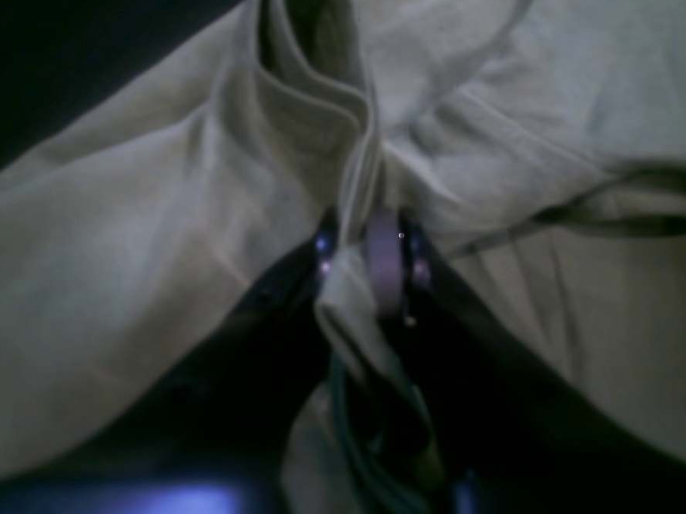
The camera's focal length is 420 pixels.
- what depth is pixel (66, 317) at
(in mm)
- ~132 millimetres
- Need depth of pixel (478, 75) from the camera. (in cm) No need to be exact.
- ~12 centimetres
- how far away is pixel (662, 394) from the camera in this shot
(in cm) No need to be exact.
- ~10 centimetres
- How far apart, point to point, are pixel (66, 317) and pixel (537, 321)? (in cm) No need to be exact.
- ~14 centimetres
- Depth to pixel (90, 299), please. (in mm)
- ~130 millimetres
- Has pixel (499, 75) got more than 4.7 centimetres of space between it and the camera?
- Yep
